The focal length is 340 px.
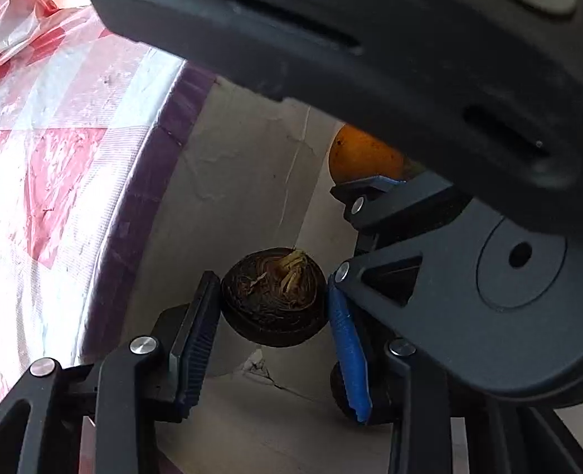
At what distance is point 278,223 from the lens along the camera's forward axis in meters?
0.17

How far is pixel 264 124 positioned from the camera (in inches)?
5.60

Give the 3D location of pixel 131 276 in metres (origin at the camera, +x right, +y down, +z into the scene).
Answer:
(-0.046, 0.012, 0.092)

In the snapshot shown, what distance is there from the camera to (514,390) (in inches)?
1.20

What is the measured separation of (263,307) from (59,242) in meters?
0.07

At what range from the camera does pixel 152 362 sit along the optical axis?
0.07m

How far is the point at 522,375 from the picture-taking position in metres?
0.03

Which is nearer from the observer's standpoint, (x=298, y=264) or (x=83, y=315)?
(x=83, y=315)

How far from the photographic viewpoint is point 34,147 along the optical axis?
0.415 feet

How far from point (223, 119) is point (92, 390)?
97 mm

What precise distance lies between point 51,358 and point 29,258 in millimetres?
59

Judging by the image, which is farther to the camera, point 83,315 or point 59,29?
point 59,29

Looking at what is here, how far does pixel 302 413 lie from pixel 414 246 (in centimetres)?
11.4

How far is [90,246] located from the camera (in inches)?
3.63

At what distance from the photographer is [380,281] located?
8.4 cm

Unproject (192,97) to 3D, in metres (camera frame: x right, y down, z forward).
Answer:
(-0.032, -0.045, 0.102)

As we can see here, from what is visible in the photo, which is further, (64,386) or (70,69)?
(70,69)
